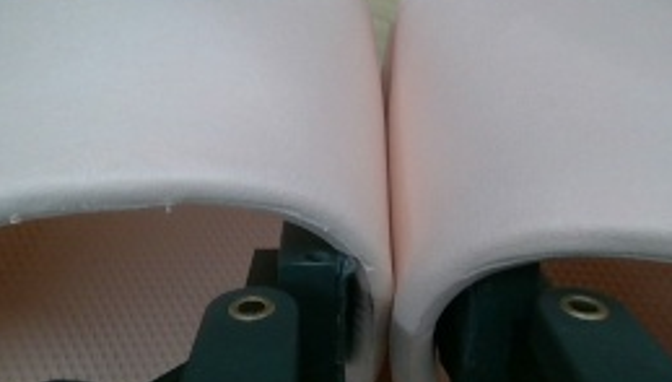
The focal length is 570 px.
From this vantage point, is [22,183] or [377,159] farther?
[377,159]

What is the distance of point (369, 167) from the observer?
0.310ft

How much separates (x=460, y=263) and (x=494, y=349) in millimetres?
12

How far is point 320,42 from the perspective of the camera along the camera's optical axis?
107 mm

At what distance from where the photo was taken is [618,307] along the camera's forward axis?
71mm

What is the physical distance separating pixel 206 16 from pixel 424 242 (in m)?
0.05

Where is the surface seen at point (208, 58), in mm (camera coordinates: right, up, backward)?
(-21, 22, -93)

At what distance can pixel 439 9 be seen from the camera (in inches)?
4.83

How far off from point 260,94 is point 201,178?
0.02m

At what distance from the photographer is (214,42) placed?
95 millimetres

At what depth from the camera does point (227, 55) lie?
0.09 m

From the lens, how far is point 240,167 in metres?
0.08

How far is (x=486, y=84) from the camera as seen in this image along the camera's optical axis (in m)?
0.09

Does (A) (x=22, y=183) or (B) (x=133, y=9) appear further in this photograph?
(B) (x=133, y=9)

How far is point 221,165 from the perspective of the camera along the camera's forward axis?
0.264ft

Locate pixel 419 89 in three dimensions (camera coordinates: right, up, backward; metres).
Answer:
(0.016, 0.020, -0.109)

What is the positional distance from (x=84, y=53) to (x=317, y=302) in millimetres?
55

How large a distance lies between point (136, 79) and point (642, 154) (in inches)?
2.99

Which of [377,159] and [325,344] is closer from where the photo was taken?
[325,344]

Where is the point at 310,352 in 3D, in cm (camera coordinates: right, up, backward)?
(-0.4, -2.3, -8.0)

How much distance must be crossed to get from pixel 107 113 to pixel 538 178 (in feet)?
0.21
